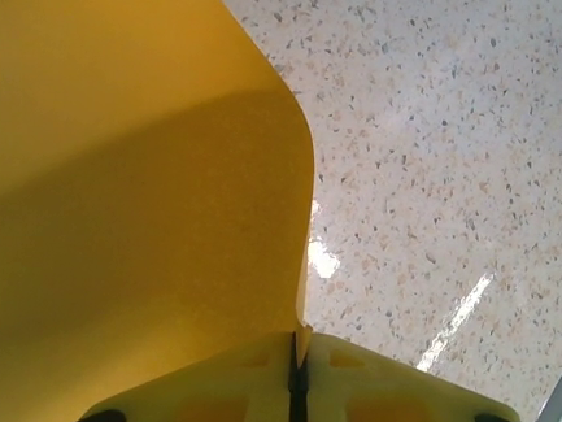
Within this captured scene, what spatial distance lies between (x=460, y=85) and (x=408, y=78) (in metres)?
0.029

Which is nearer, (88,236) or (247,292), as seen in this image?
(88,236)

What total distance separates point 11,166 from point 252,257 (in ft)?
0.226

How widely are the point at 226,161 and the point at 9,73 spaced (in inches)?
2.32

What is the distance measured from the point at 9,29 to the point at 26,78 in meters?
0.012

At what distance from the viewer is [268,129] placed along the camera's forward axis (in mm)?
153

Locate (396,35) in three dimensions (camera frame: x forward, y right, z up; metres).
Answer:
(0.178, 0.042, 0.064)

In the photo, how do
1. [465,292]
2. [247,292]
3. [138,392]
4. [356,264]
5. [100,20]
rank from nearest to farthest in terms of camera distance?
[138,392]
[100,20]
[247,292]
[356,264]
[465,292]

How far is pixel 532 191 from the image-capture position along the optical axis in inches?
8.93

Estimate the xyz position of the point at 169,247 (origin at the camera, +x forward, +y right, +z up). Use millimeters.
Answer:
(139, -30, -10)

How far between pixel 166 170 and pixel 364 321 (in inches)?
3.48

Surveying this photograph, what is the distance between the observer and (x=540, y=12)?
0.223m

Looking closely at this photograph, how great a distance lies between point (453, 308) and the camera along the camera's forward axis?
0.667 feet

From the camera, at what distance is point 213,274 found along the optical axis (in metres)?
0.146

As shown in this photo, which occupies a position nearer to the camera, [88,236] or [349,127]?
[88,236]

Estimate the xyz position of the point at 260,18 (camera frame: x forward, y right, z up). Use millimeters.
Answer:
(150, -6, 58)

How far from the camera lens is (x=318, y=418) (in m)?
0.063

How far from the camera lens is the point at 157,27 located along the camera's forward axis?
13.3cm

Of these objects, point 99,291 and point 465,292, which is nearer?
point 99,291

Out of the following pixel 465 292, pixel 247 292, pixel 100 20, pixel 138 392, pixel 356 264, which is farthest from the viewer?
pixel 465 292

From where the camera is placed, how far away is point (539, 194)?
0.752 ft

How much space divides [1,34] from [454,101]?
0.514ft

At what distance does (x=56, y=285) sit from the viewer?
12.5 cm
